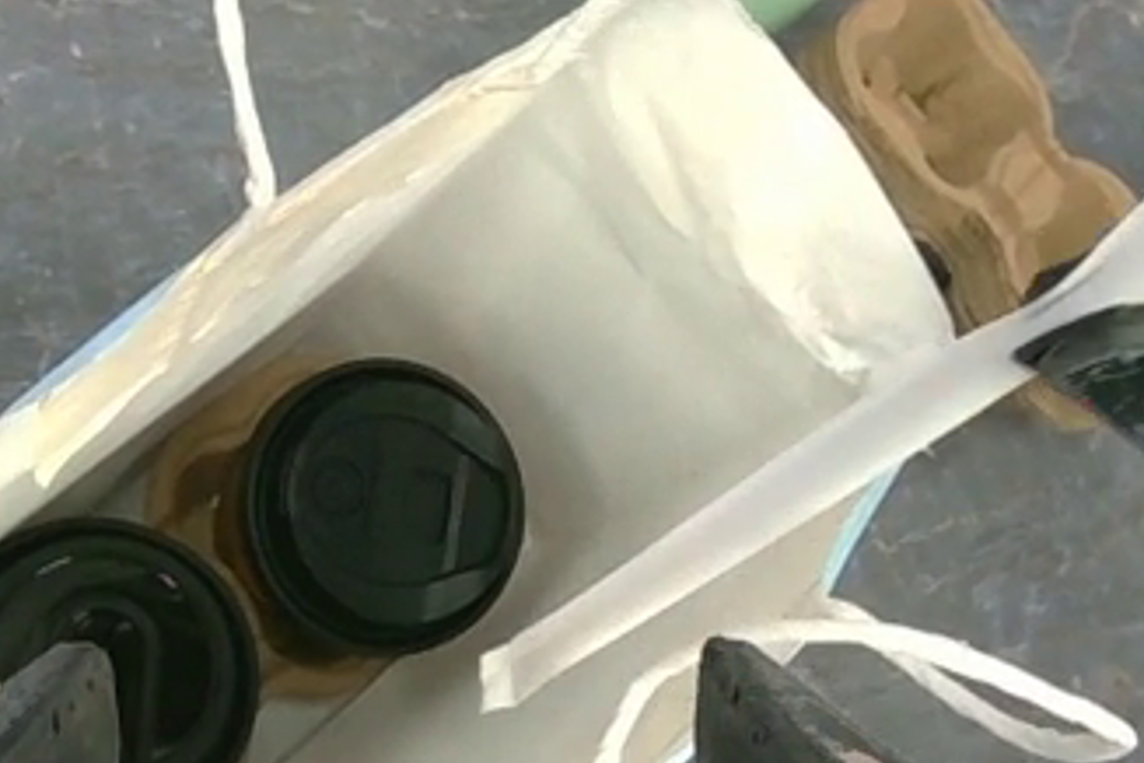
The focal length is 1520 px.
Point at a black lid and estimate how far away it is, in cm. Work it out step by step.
Location: (379, 484)
Edge pixels: (383, 362), (383, 652)
Apparent span = 652 - 362 = 290 px
Physical span ≈ 8.5 cm
Distance = focal length × physical span / apparent span = 1520 × 8.5 / 290 = 44.6 cm
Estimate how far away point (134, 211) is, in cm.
56.2
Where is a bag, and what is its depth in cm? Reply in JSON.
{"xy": [687, 299], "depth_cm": 39.8}
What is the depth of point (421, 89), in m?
0.63
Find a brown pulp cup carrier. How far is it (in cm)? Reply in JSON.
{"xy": [925, 78], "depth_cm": 68.8}
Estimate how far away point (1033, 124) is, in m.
0.67
